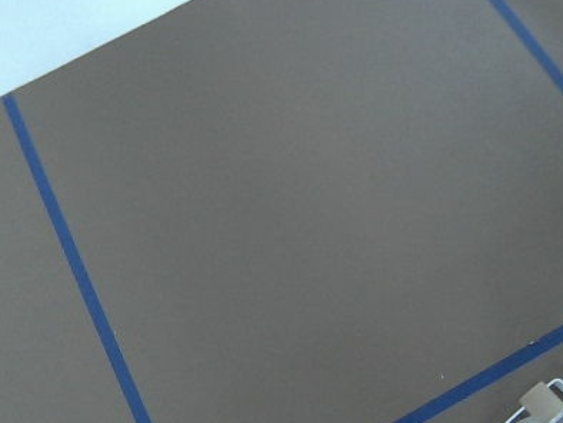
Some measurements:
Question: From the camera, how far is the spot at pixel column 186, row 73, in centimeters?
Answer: Depth: 57.7 centimeters.

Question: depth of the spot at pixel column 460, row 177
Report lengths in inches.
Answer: The spot at pixel column 460, row 177 sits about 20.1 inches away.

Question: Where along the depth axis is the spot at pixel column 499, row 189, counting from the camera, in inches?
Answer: Around 19.8 inches.

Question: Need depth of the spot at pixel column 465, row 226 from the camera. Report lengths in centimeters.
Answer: Estimated at 49.5 centimeters.

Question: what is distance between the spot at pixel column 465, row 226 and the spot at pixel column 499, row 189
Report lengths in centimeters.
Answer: Estimated: 4.0 centimeters.

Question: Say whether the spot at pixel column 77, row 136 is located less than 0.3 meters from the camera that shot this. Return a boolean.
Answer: False

